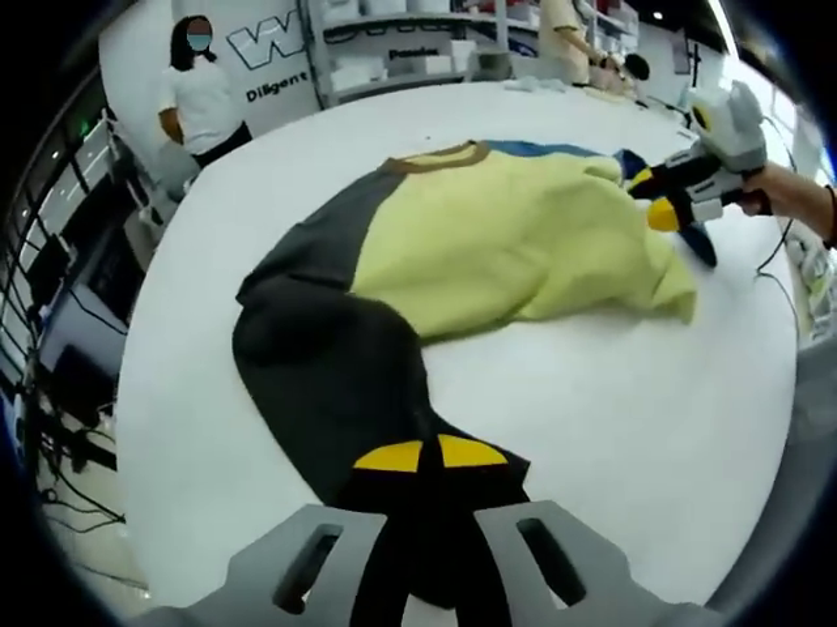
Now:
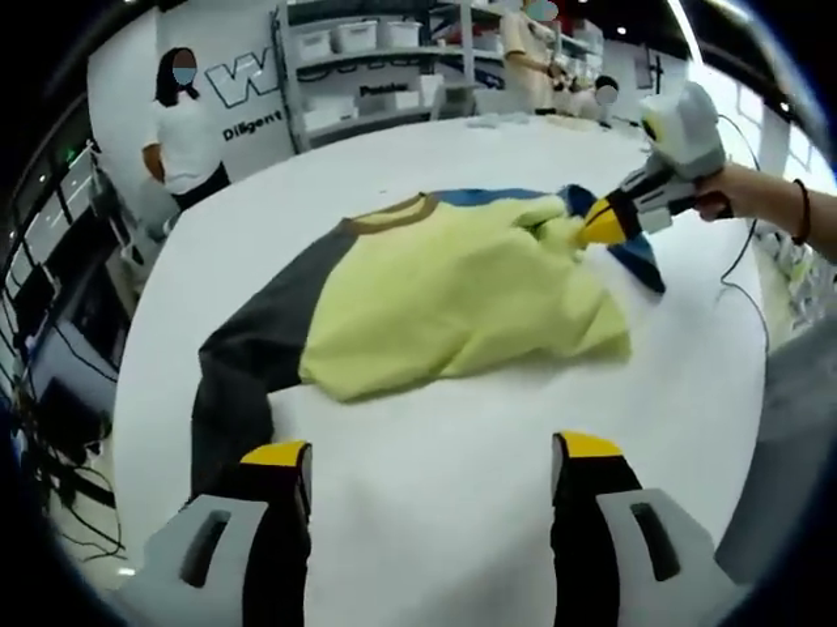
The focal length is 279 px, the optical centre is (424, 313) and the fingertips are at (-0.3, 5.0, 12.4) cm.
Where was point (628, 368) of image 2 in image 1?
[691, 330]
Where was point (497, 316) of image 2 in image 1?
[575, 260]
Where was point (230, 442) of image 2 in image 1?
[279, 377]
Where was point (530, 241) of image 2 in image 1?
[611, 185]
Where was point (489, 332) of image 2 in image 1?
[567, 275]
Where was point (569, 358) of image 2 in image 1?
[643, 311]
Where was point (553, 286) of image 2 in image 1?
[635, 233]
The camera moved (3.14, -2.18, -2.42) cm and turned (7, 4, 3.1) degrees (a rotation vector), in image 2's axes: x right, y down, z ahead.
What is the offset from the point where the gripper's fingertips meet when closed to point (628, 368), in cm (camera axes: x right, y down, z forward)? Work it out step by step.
Match in image 1: (691, 330)
Lens distortion: too large to triangulate
Depth ~ 16.8 cm
Right of the camera ~ 15.6 cm
Down from the camera ~ 4.2 cm
From the fingertips = (right, down, depth) - fingertips = (15.6, 4.2, 16.8) - (-0.3, 5.0, 12.4) = (15.9, -0.8, 4.4) cm
Would closing now pinch that exact spot? no
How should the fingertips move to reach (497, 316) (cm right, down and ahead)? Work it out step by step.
Match in image 1: (575, 260)
Lens distortion: too large to triangulate
Depth ~ 17.4 cm
Right of the camera = (x - centre x) * depth / focal length = (497 - 424) * 17.4 / 279 = 4.6 cm
Down from the camera = (y - centre y) * depth / focal length = (316 - 313) * 17.4 / 279 = 0.2 cm
From the fingertips = (right, down, depth) - fingertips = (4.6, 0.2, 17.4) - (-0.3, 5.0, 12.4) = (4.9, -4.8, 5.0) cm
Would closing now pinch that exact spot? no
